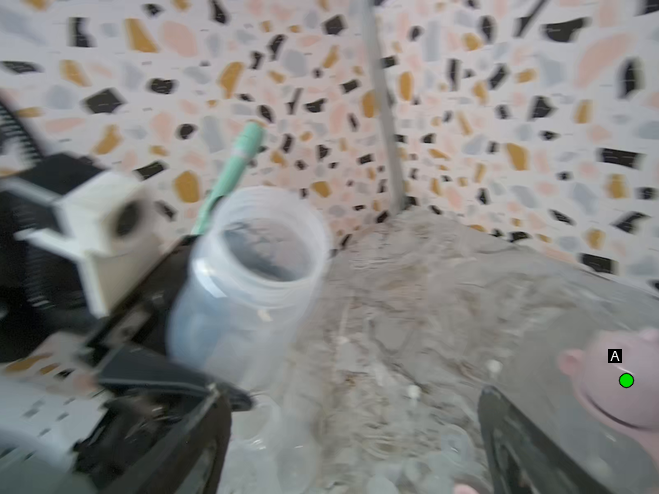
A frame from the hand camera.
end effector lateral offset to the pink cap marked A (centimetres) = right by 22.1
